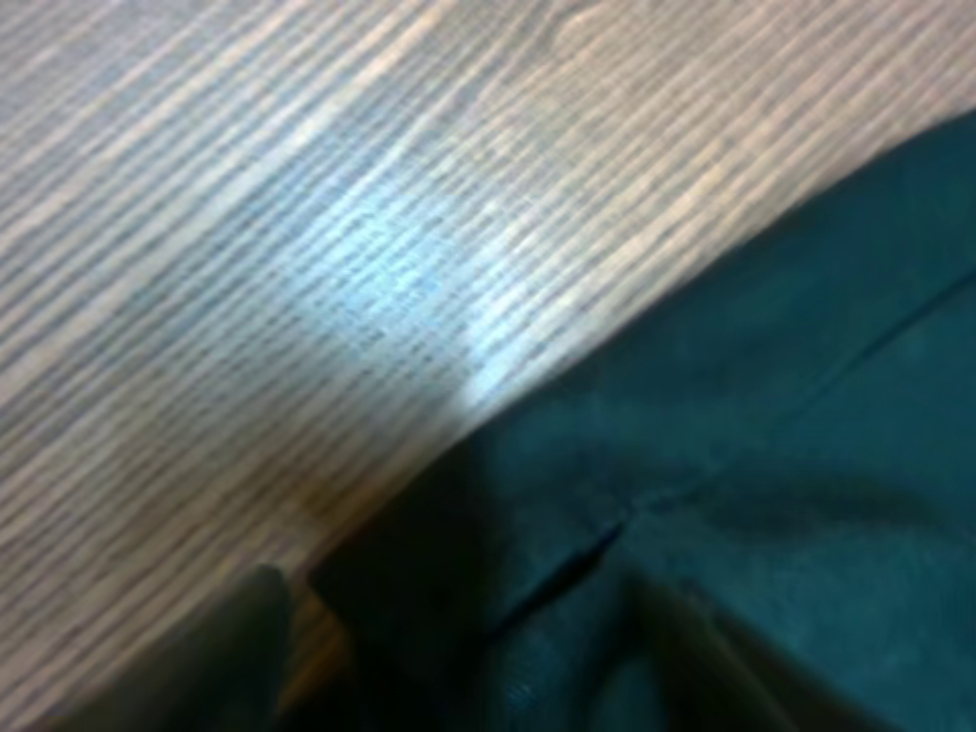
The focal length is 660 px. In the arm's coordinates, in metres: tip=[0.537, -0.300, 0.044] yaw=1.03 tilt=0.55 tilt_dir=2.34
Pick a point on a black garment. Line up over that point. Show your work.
Black garment: pixel (824, 456)
Going straight down, the gripper lands at: (442, 553)
Error right in the picture ≈ 0.081 m
Error up in the picture ≈ 0.019 m
Picture right, in the arm's axes = (cos(yaw), sin(yaw)) = (cos(1.03), sin(1.03)) = (0.515, 0.857)
Picture up, in the arm's axes = (-sin(yaw), cos(yaw)) = (-0.857, 0.515)
Move = error right × picture right + error up × picture up = 0.081 × (0.515, 0.857) + 0.019 × (-0.857, 0.515) = (0.025, 0.079) m
Goal = tip + move = (0.537, -0.300) + (0.025, 0.079) = (0.562, -0.221) m
Length of the move = √(0.025² + 0.079²) = 0.083 m
Lined up before the move (within 0.02 m)? 0.083 ≥ 0.02, so no
